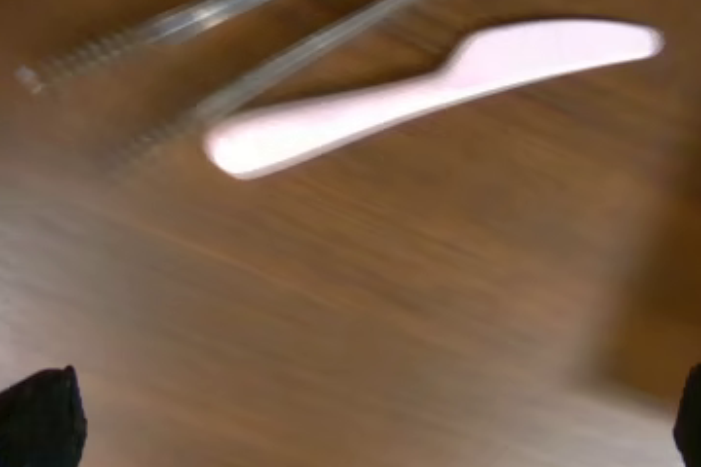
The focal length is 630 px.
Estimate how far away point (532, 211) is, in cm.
25.1
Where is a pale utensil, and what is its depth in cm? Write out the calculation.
Location: (273, 137)
Opposite edges: (207, 153), (631, 23)
Apparent span = √((631 - 207)² + (153 - 23)²) = 443 px
Physical span ≈ 17.1 cm
Distance from the camera = focal length · physical span / apparent span = 630 · 17.1 / 443 = 24.3 cm
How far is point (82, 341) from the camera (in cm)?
27.1
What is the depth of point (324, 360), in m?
0.268
